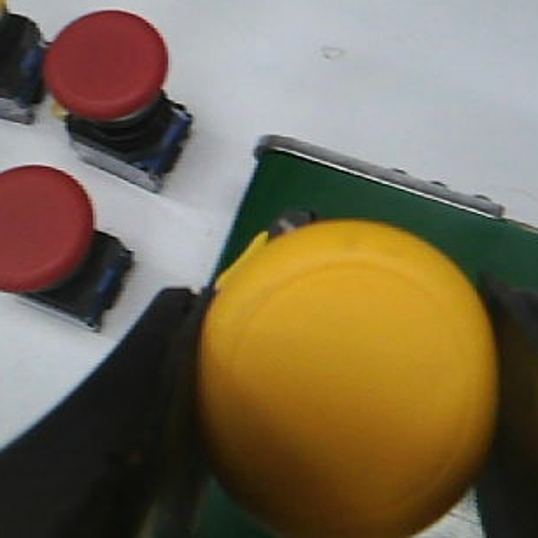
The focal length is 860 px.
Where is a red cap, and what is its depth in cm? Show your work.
Position in the image: (27, 230)
Edges: (26, 167), (26, 291)
Apparent span = 291 - 167 = 124 px
Real span ≈ 3.6 cm
Distance from the camera = focal length * real span / apparent span = 860 * 3.6 / 124 = 25.0 cm
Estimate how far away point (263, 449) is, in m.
0.101
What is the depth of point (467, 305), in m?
0.108
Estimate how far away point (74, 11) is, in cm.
35.9
